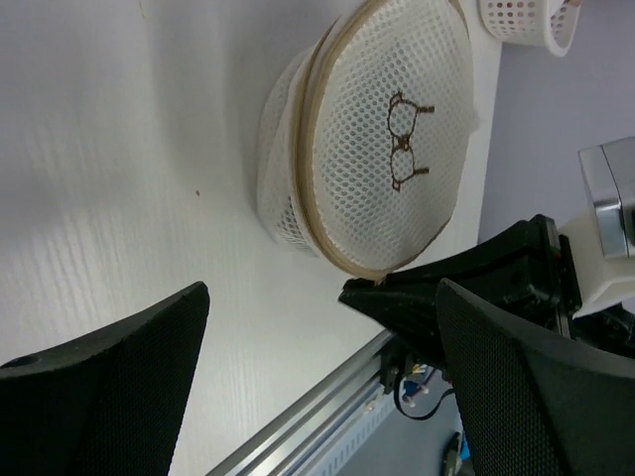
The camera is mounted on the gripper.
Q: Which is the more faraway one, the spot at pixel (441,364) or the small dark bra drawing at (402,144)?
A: spot at pixel (441,364)
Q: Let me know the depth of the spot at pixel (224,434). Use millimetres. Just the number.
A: 292
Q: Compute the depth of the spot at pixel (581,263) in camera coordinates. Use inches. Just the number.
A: 7.7
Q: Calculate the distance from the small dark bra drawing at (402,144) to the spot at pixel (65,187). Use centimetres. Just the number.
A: 17.1
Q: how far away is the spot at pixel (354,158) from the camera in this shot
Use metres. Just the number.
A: 0.198
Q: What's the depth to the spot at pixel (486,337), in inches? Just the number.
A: 4.0
